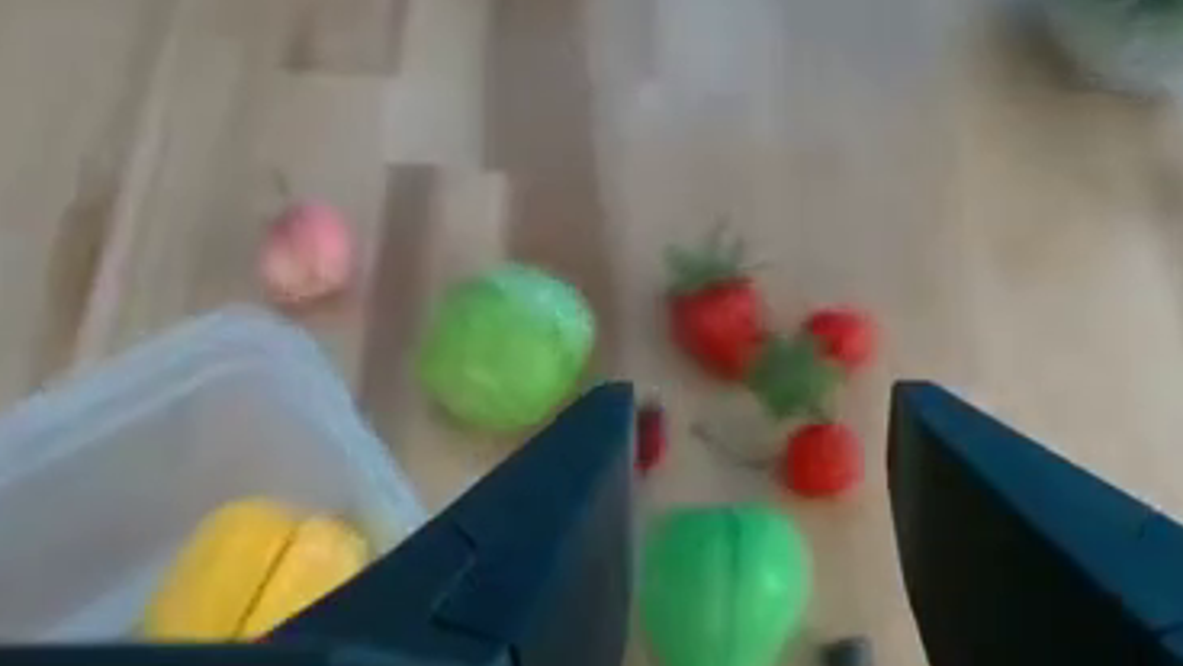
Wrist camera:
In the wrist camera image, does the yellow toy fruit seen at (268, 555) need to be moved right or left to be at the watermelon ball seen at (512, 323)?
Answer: right
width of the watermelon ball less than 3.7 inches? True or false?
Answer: true
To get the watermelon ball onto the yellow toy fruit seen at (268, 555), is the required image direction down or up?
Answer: down
